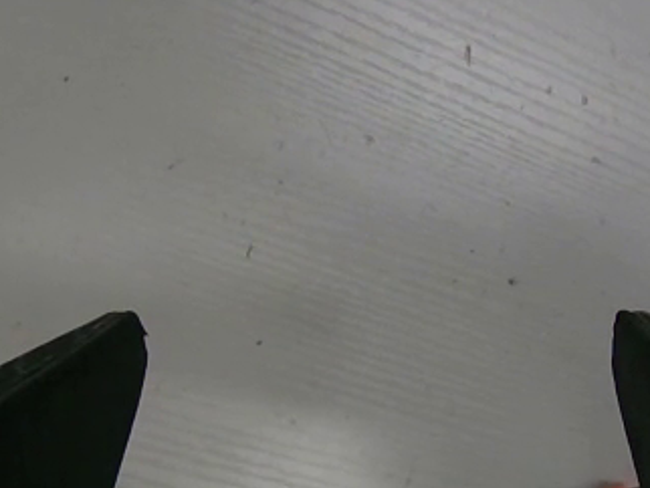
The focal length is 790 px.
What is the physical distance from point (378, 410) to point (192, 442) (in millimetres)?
56

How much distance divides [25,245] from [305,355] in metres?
0.082

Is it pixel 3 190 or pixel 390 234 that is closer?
pixel 3 190

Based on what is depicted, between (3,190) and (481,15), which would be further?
(481,15)

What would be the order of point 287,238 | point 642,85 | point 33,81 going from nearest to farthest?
1. point 33,81
2. point 287,238
3. point 642,85

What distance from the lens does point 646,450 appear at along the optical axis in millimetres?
127

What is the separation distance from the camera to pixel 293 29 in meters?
0.220

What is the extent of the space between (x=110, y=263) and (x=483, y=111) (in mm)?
117

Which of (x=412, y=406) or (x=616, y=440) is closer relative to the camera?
(x=412, y=406)

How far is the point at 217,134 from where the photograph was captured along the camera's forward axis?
0.219 metres

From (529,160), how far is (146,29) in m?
0.120

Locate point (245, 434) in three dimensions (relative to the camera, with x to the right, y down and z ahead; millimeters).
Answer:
(-23, 56, 234)

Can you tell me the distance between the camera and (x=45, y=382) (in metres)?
0.116

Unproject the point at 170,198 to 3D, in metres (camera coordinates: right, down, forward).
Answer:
(-0.041, -0.012, 0.218)

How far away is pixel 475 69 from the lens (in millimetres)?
236

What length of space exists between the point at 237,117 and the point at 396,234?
5.8cm

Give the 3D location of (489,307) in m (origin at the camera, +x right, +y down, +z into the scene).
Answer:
(0.053, 0.020, 0.249)

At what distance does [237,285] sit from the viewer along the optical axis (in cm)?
22.7

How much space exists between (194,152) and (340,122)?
4.2 cm

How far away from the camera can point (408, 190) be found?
0.774ft

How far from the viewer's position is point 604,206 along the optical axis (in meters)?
0.254

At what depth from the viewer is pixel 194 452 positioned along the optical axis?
0.231 meters

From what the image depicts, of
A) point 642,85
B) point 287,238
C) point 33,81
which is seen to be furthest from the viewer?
point 642,85
